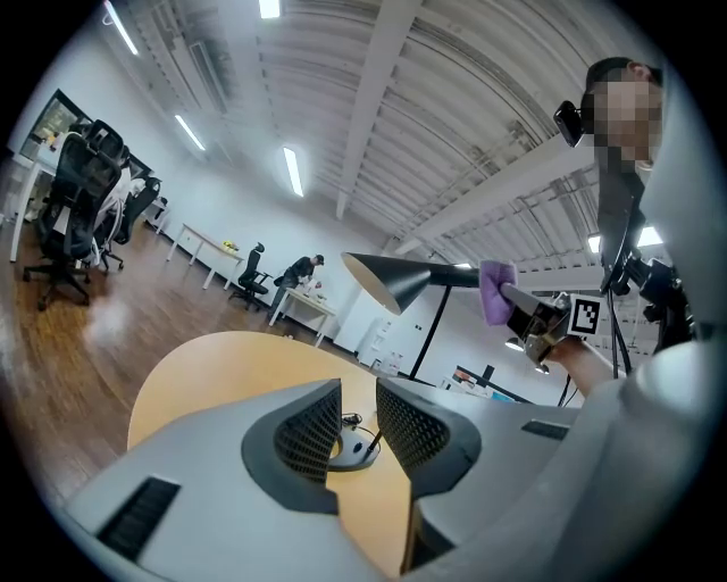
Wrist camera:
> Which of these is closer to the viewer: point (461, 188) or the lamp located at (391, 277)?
the lamp located at (391, 277)
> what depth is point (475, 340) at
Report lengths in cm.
around 445.7 centimetres
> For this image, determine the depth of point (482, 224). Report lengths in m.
around 2.198 metres
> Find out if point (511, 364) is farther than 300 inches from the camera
nope
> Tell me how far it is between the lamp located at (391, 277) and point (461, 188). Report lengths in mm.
around 2403 millimetres
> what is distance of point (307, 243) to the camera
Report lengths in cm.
around 373.2 centimetres
